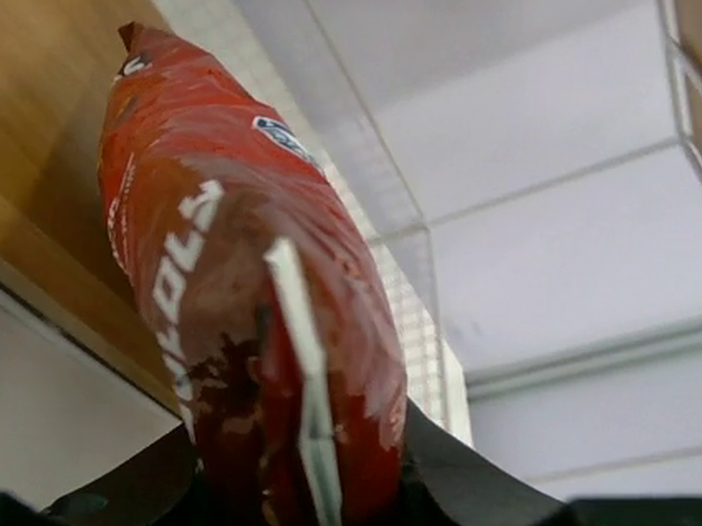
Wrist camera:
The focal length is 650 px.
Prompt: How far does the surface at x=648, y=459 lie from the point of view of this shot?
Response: approx. 718 millimetres

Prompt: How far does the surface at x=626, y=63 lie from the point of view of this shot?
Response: approx. 517 millimetres

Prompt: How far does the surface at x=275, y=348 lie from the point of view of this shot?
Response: approx. 71 millimetres

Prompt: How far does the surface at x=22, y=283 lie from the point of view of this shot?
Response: approx. 197 millimetres

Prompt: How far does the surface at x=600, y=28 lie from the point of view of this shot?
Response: approx. 496 millimetres

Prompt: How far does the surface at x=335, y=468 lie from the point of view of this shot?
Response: approx. 77 millimetres

